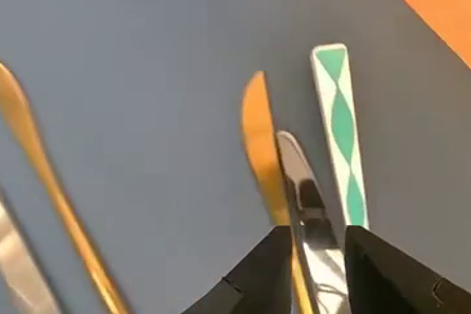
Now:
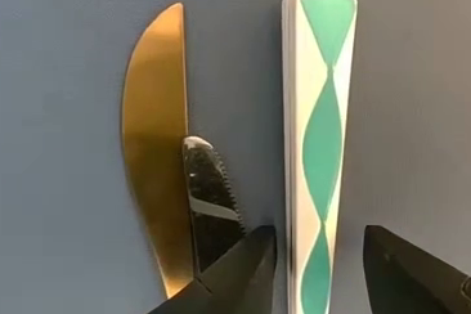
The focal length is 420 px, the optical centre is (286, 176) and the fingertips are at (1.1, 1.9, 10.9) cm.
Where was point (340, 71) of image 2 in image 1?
[342, 84]
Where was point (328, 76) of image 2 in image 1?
[337, 88]
